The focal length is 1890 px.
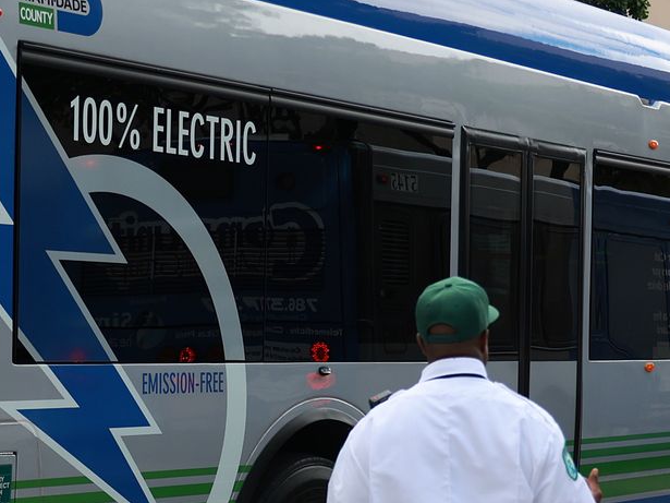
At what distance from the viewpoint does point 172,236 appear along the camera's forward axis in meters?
6.52

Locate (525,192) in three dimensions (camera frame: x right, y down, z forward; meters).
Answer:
(0.85, -0.26, 8.56)

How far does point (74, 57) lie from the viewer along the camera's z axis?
20.2 ft

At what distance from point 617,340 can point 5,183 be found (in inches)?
166

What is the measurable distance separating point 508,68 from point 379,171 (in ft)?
3.88

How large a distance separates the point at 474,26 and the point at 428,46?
0.44m

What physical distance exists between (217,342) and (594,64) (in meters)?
3.24

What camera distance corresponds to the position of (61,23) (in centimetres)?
609

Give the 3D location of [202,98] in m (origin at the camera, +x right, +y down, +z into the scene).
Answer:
(-0.47, -0.54, 6.69)

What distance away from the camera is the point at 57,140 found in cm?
605

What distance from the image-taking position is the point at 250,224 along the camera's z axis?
271 inches

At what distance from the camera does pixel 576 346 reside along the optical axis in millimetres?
8938

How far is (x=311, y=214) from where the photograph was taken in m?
7.21

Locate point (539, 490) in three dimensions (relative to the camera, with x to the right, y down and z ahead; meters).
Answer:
(0.46, 0.54, 4.36)

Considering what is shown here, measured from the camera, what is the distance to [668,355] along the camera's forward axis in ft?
31.9

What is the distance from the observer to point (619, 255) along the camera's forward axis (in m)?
9.28

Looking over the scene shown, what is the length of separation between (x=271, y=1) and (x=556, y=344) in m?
2.49
